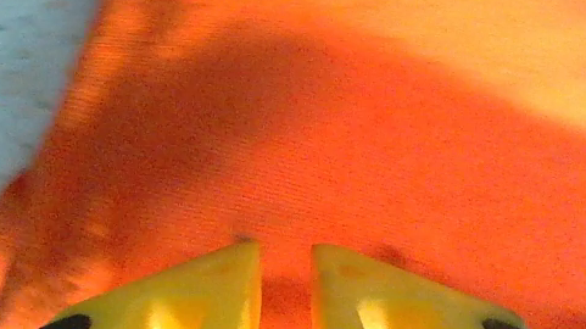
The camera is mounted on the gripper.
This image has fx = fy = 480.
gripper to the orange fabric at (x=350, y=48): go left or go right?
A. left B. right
B
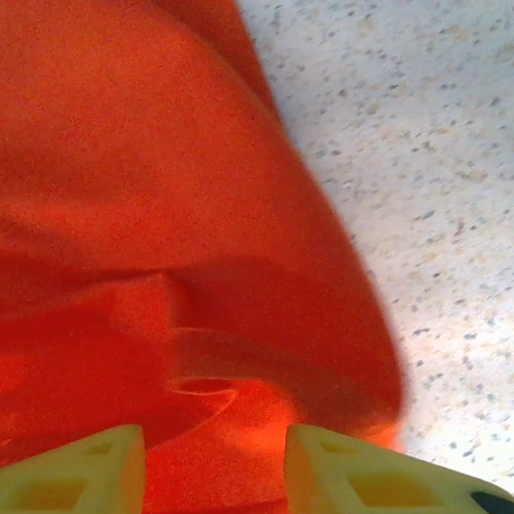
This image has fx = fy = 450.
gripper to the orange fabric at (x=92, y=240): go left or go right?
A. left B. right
A
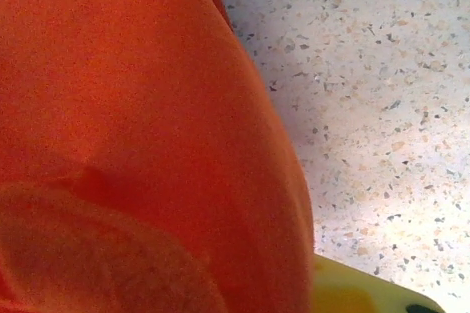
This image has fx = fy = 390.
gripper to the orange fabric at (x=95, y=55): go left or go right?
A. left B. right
A
